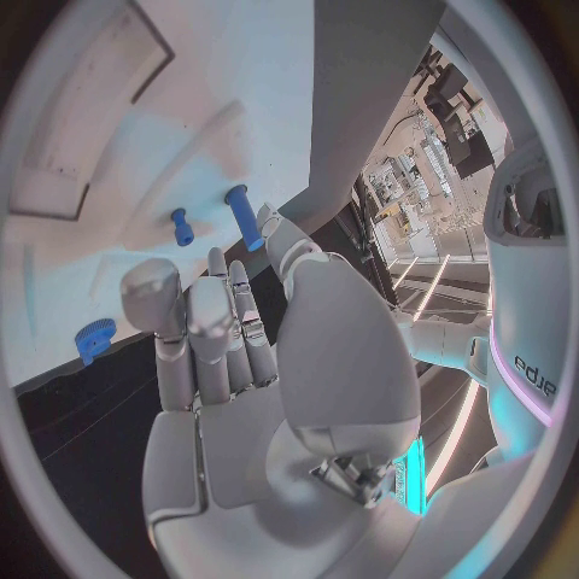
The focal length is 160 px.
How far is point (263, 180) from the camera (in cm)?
14.3
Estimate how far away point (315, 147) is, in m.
0.147
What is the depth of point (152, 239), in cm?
10.3
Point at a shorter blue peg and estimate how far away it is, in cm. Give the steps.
Pixel: (181, 226)
Opposite edges: (179, 208), (186, 245)
Size in the image = √((186 - 179)² + (245 - 208)²) = 38 px
Real size ≈ 2.3 cm
Distance = focal length × real size / size in the image = 160 × 2.3 / 38 = 9.7 cm
